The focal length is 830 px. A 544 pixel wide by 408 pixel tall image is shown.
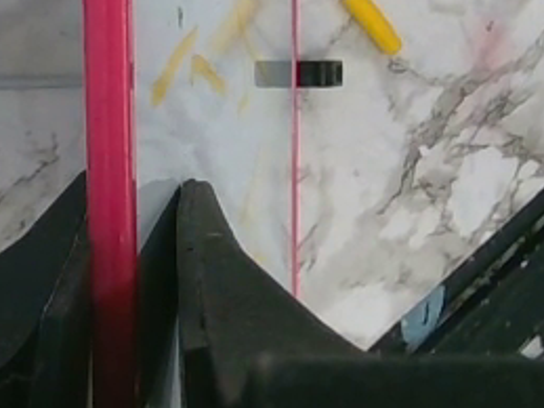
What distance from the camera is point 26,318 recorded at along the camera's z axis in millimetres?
84

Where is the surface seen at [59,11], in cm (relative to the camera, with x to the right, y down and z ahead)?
(-9.4, -8.5, 35.1)

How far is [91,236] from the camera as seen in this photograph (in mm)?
108

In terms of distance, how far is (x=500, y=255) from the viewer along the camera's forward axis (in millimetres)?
517

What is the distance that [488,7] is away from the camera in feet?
1.566

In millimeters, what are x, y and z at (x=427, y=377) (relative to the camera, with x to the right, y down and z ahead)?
(6, 7, 36)

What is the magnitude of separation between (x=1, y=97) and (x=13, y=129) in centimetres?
1.5

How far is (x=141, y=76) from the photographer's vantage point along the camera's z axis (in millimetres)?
116

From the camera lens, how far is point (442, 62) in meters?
0.467

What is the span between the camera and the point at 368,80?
1.457ft

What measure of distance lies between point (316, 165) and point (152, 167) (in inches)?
12.44

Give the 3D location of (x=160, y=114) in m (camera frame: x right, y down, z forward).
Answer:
(-0.018, -0.014, 0.128)

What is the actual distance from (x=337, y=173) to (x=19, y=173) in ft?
0.557

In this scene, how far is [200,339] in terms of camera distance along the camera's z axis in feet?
0.265

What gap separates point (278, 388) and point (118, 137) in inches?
2.92

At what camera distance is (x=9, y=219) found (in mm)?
357
